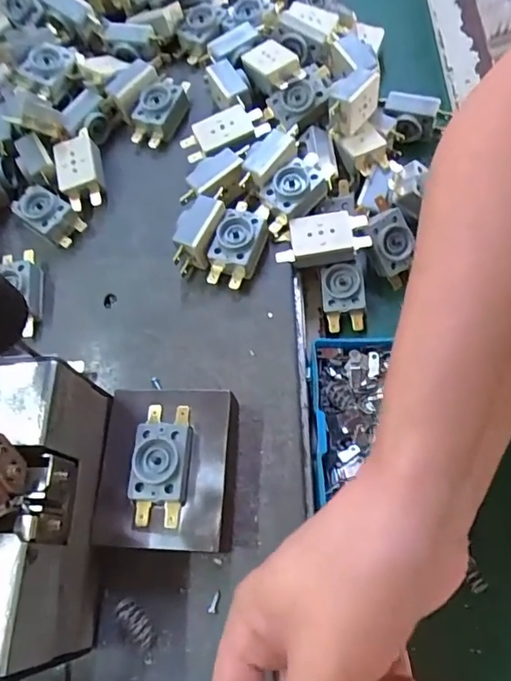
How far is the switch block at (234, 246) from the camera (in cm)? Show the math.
Opposite edges: (261, 205), (230, 288)
Physical span ≈ 5.6 cm
Span in pixels = √((261 − 230)² + (288 − 205)²) = 89 px
Focal length ≈ 520 px
Distance = focal length × physical span / span in pixels = 520 × 5.6 / 89 = 32.7 cm
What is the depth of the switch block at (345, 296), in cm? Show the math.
Opposite edges: (356, 258), (362, 331)
Physical span ≈ 4.8 cm
Span in pixels = √((362 − 356)² + (331 − 258)²) = 73 px
Distance = focal length × physical span / span in pixels = 520 × 4.8 / 73 = 34.2 cm
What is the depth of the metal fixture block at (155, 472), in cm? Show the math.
Opposite edges: (164, 390), (164, 550)
Physical span ≈ 8.4 cm
Span in pixels = 550 − 390 = 160 px
Distance = focal length × physical span / span in pixels = 520 × 8.4 / 160 = 27.3 cm
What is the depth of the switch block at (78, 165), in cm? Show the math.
Opposite edges: (82, 128), (95, 206)
Physical span ≈ 5.6 cm
Span in pixels = √((95 − 82)² + (206 − 128)²) = 79 px
Distance = focal length × physical span / span in pixels = 520 × 5.6 / 79 = 36.9 cm
